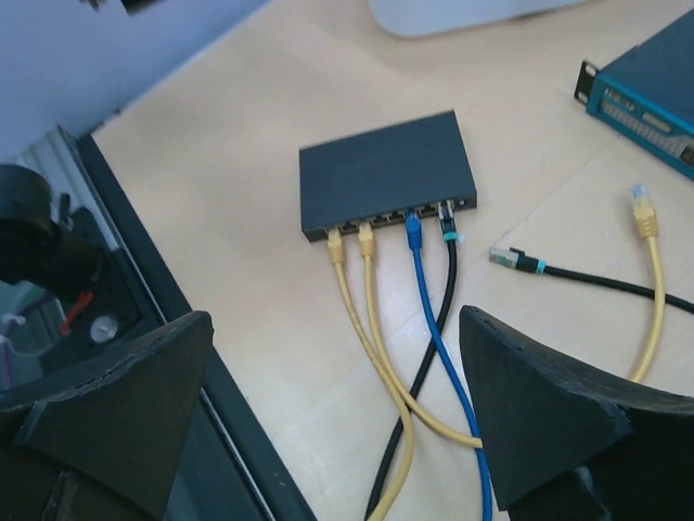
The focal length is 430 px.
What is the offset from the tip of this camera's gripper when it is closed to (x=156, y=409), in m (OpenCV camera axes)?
(-0.043, 0.017, -0.043)

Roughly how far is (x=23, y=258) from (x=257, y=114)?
11.23 inches

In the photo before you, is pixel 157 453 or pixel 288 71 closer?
pixel 157 453

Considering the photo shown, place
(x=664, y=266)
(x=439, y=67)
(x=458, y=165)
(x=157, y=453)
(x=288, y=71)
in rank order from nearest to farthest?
(x=157, y=453)
(x=664, y=266)
(x=458, y=165)
(x=439, y=67)
(x=288, y=71)

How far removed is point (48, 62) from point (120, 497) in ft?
2.203

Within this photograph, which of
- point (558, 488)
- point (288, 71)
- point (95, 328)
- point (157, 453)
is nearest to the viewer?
point (558, 488)

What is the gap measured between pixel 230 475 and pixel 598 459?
323 mm

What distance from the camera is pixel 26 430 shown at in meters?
0.064

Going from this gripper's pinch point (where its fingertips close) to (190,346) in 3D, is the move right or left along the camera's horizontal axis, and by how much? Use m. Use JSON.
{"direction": "left", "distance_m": 0.043}

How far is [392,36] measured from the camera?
512 millimetres

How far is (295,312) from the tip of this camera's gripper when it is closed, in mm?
236

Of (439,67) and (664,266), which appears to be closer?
(664,266)

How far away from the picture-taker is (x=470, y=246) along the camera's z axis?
364mm

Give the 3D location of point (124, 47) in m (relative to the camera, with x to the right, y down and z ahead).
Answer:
(-0.320, -0.308, 0.603)

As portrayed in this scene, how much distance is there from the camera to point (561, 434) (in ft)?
0.258

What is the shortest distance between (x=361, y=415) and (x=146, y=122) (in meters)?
0.479

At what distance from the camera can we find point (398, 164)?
39.3 centimetres

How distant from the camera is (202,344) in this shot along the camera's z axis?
0.140m

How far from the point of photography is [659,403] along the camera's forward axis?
0.219ft

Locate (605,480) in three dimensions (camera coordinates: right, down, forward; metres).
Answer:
(0.040, 0.034, 0.066)

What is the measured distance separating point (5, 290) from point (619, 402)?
61.0 centimetres

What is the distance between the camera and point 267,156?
0.476 metres

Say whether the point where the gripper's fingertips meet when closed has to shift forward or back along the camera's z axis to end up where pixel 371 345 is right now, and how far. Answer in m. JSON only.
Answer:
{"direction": "forward", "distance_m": 0.199}

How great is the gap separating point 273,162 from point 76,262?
8.73 inches

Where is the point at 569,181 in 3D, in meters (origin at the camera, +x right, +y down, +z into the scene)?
(0.190, -0.070, 0.366)

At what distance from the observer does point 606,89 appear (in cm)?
35.7

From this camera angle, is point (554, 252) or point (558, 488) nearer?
point (558, 488)
